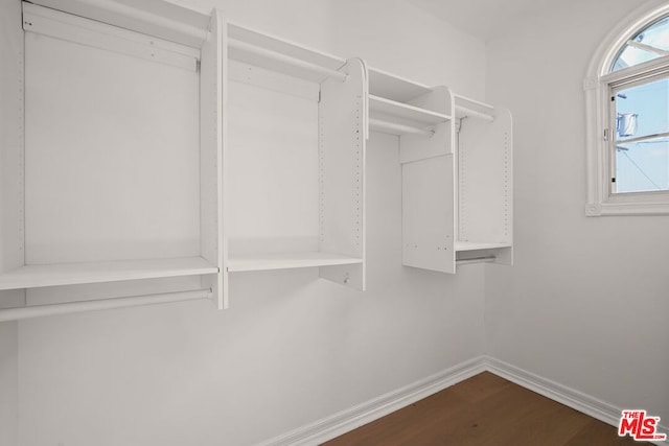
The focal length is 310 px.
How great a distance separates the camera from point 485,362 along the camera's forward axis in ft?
8.68

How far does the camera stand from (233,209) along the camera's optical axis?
1.50m

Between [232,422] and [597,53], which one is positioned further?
[597,53]

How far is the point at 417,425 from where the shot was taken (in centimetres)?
192

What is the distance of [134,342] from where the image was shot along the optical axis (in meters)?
1.30

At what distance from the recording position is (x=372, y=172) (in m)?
2.01

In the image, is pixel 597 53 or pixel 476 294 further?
pixel 476 294

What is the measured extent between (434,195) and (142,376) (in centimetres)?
172

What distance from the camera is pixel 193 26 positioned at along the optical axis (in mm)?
1231

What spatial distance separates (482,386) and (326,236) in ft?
5.83

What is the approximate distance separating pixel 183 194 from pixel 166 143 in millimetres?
227

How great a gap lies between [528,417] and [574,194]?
4.89ft

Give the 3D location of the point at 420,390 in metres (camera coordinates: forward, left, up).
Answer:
(2.21, -0.61, -1.18)

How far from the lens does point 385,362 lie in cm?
207

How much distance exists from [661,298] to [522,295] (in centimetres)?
77

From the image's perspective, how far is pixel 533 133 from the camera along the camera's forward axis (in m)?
2.36

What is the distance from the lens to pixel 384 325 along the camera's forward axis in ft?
6.75

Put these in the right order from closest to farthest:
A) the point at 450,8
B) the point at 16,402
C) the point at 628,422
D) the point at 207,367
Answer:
the point at 16,402 < the point at 207,367 < the point at 628,422 < the point at 450,8

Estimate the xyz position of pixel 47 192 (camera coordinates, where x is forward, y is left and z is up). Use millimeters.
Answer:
(1138, 1040, 110)

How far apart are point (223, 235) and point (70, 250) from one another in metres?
0.60

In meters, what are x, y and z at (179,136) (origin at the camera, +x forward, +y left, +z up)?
(1.37, 0.68, 0.38)

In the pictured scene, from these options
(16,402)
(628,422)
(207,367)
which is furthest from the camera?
(628,422)

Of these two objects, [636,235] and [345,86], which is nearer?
[345,86]
